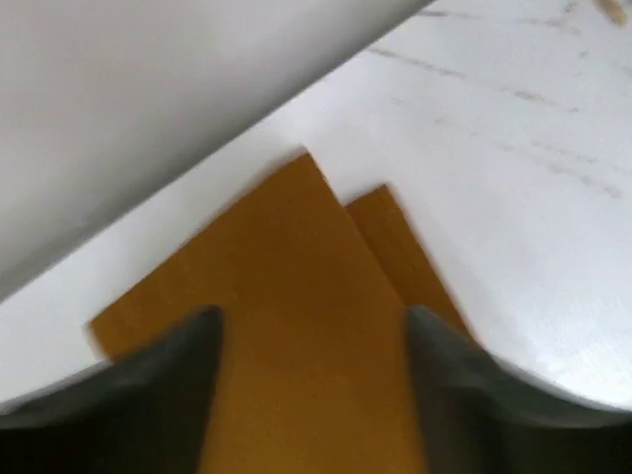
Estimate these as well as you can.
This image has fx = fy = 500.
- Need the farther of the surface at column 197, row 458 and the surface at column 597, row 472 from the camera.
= surface at column 197, row 458
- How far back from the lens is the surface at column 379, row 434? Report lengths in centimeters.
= 26
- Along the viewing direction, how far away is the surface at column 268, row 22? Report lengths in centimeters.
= 26
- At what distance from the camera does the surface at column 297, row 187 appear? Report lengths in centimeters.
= 29
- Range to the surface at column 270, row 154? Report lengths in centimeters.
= 30
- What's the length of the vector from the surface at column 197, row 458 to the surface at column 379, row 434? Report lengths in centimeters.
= 17
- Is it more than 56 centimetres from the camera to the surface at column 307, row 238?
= No
